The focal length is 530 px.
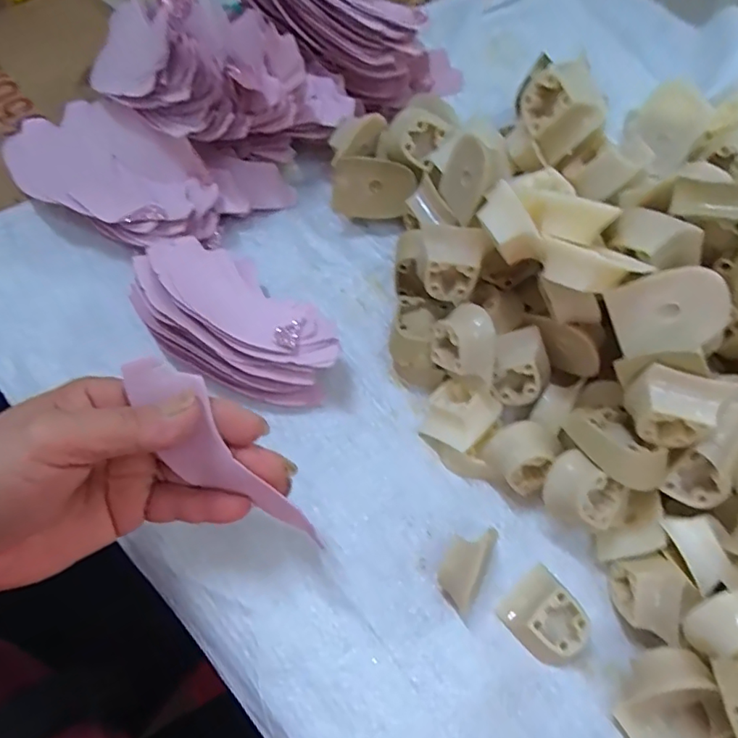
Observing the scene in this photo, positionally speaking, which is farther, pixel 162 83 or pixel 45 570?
pixel 162 83

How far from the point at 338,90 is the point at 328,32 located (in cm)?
3.5

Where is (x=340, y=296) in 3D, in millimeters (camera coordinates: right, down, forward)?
(-20, -51, 372)

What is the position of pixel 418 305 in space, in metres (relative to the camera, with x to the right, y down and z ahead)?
(0.033, -0.042, 0.348)

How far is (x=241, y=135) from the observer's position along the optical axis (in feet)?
1.149

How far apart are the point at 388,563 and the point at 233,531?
94 mm

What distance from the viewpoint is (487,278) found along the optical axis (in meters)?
0.335

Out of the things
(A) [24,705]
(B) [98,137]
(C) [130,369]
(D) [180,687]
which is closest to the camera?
(C) [130,369]

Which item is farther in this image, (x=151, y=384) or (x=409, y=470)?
(x=409, y=470)

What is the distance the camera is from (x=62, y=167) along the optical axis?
381mm

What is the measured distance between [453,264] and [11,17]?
44.9 centimetres

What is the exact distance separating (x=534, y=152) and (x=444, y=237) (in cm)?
7.9

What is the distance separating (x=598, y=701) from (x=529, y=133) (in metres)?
0.332

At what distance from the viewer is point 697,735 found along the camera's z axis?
27.5 cm

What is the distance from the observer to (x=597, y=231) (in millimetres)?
268

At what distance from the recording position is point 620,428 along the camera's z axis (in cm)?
29.9

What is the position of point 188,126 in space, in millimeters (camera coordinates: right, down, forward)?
(-116, -155, 338)

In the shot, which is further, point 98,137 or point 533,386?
point 98,137

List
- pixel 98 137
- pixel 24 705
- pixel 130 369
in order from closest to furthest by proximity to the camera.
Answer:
pixel 130 369 < pixel 24 705 < pixel 98 137

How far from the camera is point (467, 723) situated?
0.289 meters

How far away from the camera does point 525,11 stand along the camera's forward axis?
0.473 meters

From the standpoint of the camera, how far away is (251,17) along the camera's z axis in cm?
35.5

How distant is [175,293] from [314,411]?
11.2 cm
